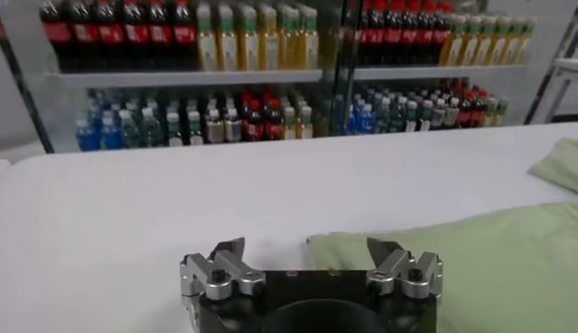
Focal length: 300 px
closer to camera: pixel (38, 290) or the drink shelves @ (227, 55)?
pixel (38, 290)

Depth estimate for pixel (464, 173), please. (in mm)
385 millimetres

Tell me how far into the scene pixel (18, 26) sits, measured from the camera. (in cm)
82.6 centimetres

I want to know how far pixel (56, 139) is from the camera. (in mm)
955 millimetres

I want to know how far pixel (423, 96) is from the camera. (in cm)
141.3 centimetres

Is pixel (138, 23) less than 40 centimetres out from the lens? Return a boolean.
false

